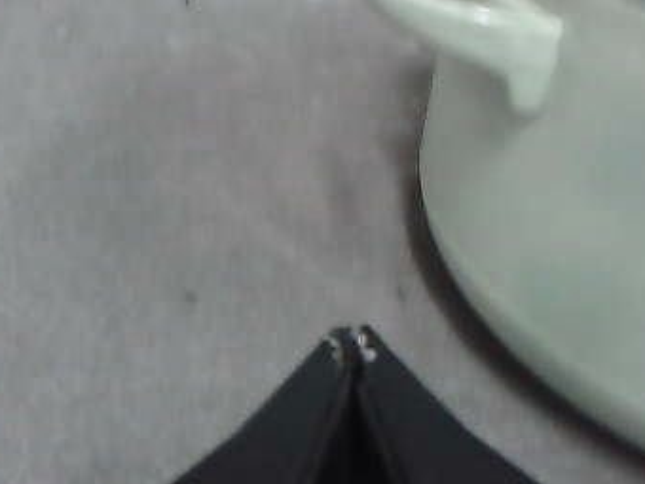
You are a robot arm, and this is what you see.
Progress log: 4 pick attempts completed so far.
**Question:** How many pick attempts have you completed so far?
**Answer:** 4 pick attempts

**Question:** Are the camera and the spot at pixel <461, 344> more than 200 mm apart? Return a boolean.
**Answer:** True

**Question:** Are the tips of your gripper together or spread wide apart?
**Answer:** Together

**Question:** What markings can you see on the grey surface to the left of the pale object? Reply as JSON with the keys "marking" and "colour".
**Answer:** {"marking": "small spots", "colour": "dark"}

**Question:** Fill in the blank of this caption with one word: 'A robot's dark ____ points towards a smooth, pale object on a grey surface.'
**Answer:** Gripper

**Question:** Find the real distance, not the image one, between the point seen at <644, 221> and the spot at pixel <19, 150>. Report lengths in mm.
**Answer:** Somewhere around 261 mm.

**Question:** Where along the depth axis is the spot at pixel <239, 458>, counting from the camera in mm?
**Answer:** Looks like 93 mm.

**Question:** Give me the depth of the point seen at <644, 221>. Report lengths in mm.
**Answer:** 207 mm.

